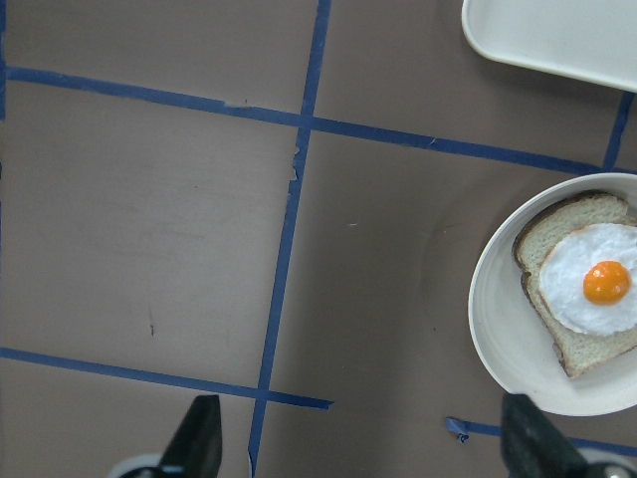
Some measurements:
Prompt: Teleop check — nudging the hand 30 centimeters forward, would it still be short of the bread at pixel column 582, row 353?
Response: No.

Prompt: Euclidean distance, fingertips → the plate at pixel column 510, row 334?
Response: 27.2 centimeters.

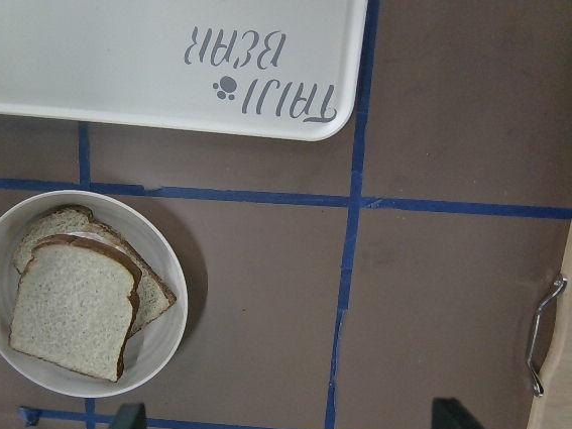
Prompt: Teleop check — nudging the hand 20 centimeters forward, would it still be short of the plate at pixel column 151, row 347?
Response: Yes.

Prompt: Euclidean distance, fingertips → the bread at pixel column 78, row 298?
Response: 30.6 centimeters.

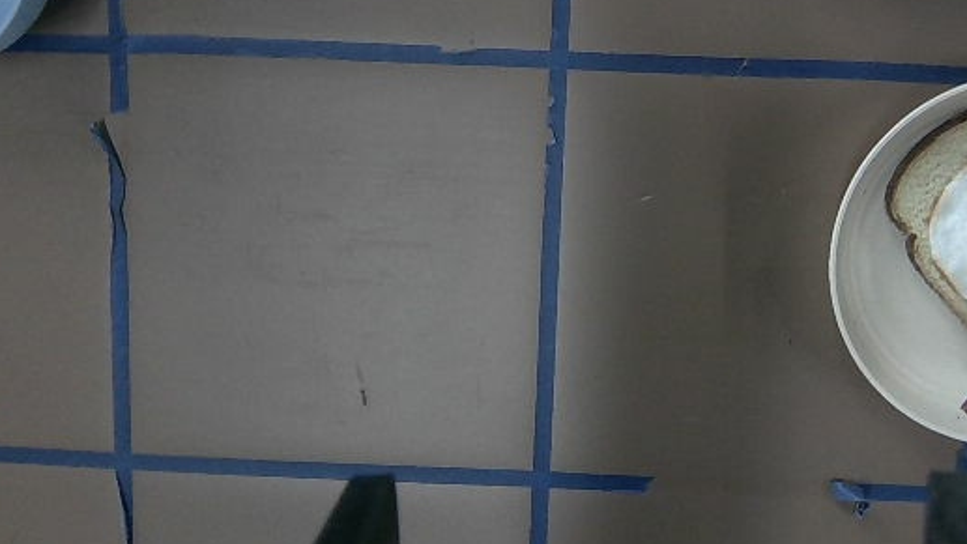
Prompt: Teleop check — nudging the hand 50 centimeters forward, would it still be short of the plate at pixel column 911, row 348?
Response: No.

